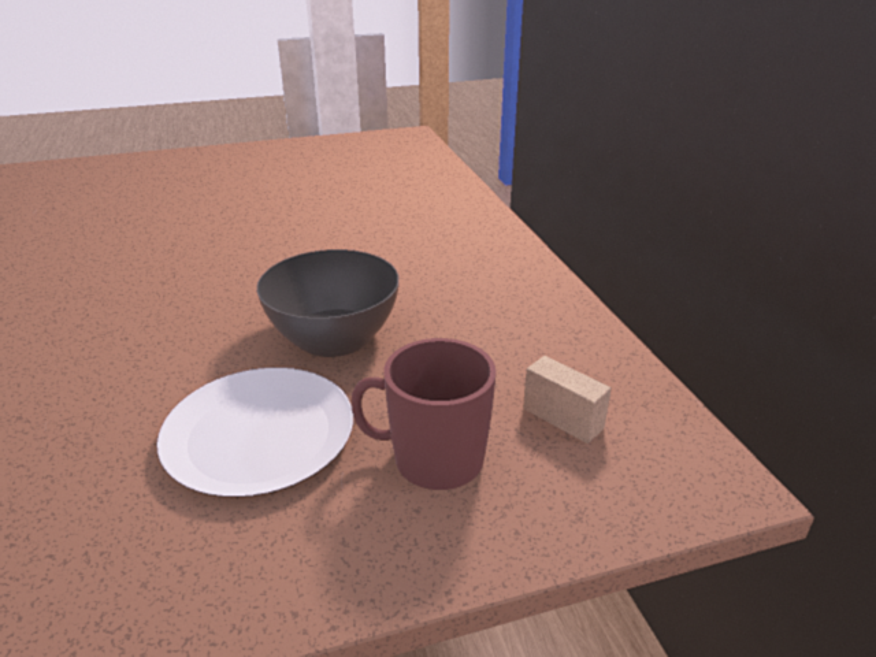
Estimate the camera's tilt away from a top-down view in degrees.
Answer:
57
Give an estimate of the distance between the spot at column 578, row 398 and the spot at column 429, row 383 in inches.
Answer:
5.5
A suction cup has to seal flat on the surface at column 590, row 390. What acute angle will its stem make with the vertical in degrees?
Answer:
1
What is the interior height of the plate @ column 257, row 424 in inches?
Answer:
0.4
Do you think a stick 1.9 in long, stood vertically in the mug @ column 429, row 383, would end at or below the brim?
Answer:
yes
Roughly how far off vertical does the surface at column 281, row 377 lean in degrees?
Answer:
63
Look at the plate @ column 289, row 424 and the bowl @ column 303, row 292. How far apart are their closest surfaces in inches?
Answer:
1.2
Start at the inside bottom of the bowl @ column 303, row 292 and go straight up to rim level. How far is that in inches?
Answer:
2.6
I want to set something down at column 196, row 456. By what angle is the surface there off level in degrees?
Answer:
1
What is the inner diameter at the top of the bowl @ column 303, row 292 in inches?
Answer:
6.1
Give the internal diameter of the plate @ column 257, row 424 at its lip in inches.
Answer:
7.0
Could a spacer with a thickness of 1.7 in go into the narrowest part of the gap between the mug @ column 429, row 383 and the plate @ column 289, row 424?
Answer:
no
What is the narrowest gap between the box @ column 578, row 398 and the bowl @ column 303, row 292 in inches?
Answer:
6.7
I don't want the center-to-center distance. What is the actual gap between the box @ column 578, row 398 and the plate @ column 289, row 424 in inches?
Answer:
6.7
